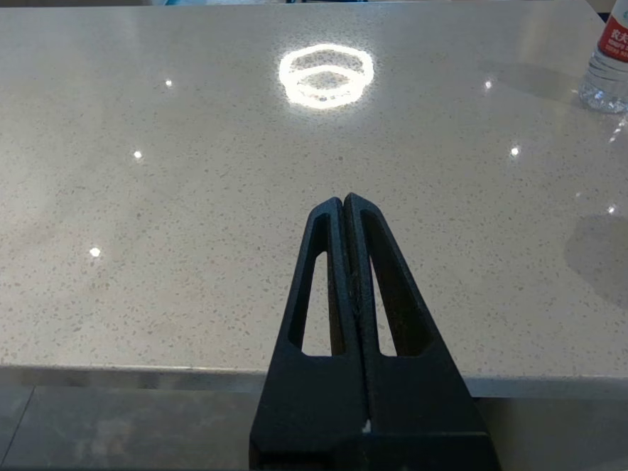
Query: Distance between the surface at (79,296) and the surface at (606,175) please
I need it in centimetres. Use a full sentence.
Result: The direct distance between the surface at (79,296) and the surface at (606,175) works out to 49.7 centimetres.
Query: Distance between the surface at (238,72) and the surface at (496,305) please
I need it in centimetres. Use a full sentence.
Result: The direct distance between the surface at (238,72) and the surface at (496,305) works out to 42.1 centimetres.
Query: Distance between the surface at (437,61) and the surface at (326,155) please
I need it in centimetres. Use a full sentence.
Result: The direct distance between the surface at (437,61) and the surface at (326,155) works out to 23.7 centimetres.
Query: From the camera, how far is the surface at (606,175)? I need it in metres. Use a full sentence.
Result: The range from the camera to the surface at (606,175) is 0.448 metres.
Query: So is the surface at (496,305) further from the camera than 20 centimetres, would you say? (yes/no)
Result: Yes.
